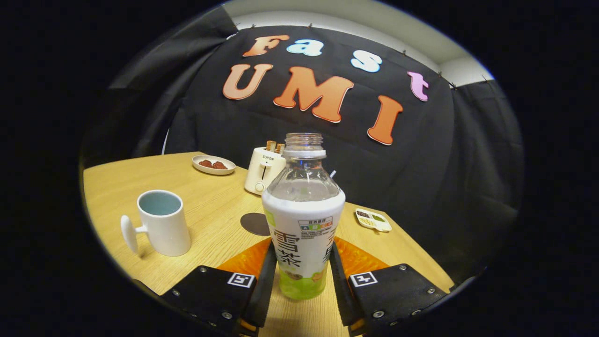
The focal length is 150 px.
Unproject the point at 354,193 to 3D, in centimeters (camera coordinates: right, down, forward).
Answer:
(24.0, 10.4, 70.3)

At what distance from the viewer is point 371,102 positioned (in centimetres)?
61.6

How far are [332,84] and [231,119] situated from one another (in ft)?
1.800

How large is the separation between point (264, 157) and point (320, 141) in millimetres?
338

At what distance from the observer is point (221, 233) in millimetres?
220

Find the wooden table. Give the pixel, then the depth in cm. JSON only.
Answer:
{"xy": [206, 196], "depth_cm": 31.5}

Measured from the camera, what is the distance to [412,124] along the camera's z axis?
2.036 ft

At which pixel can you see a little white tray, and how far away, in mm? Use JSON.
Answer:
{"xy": [373, 220], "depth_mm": 472}

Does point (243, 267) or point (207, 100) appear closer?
point (243, 267)

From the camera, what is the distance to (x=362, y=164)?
674mm

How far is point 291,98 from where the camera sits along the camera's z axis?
63.8cm

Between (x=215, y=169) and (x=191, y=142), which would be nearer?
(x=215, y=169)

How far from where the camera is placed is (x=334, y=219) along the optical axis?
92 mm

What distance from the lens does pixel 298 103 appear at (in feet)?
2.097

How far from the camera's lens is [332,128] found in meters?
0.653

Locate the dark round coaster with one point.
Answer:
(253, 224)

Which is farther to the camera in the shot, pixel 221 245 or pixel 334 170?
pixel 334 170

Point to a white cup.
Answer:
(163, 224)

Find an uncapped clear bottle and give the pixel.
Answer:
[303, 220]

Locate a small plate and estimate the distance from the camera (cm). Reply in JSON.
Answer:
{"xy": [213, 164], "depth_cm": 50.2}

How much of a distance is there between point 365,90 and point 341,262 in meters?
0.802

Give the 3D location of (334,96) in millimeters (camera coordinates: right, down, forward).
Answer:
(143, -421, 622)

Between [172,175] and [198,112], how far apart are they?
2.046ft
